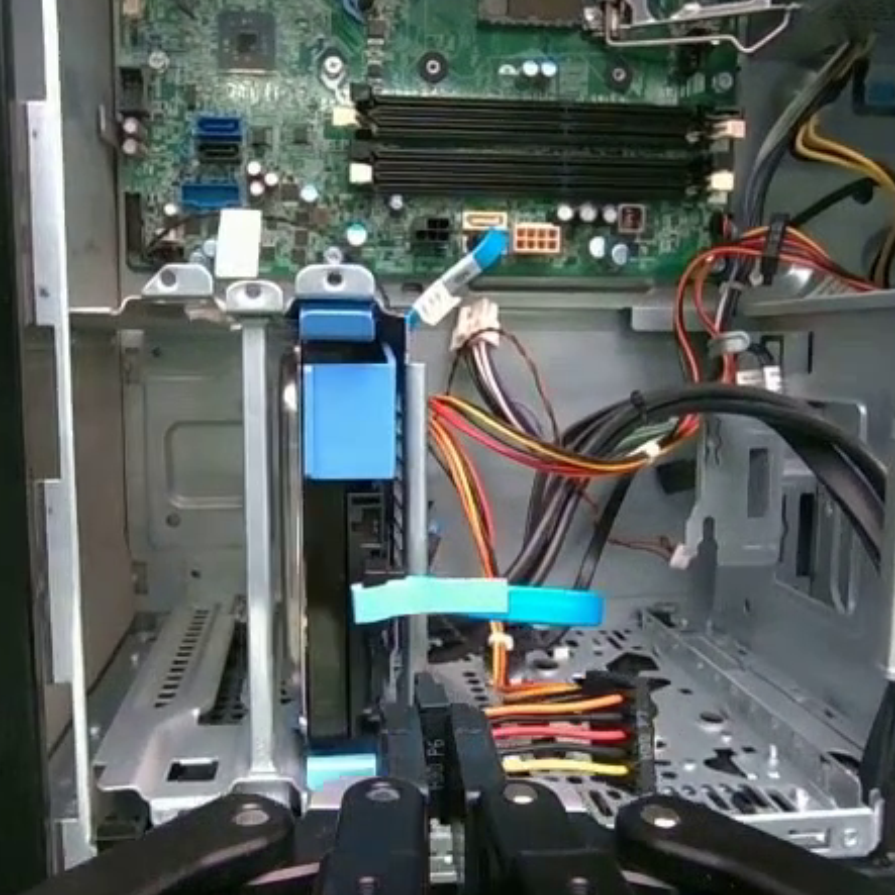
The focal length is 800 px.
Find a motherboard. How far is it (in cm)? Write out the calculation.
Position in the image: (403, 95)
Edge pixels: (118, 110), (728, 110)
Size in the image = 728 − 118 = 610 px
True size ≈ 23.8 cm
Distance from the camera = focal length × true size / size in the image = 800 × 23.8 / 610 = 31.2 cm
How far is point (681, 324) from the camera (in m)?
0.324
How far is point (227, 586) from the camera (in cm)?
34.2
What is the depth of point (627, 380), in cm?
34.8
